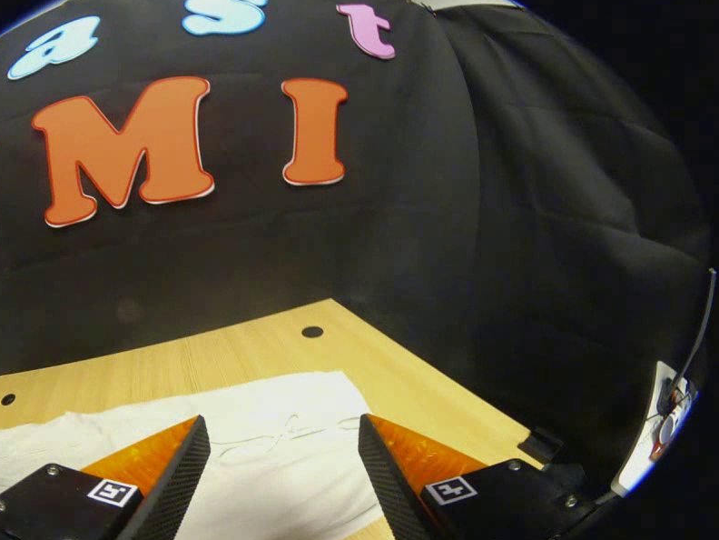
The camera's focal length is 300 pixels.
- the table near (241, 352) distance from lens (centimetres): 60.0
- the trousers near (260, 470) depth (centimetres): 29.0
- camera-to-spot at (66, 243) distance (centimetres): 33.2
- distance camera to the spot at (54, 295) (centimetres): 34.3
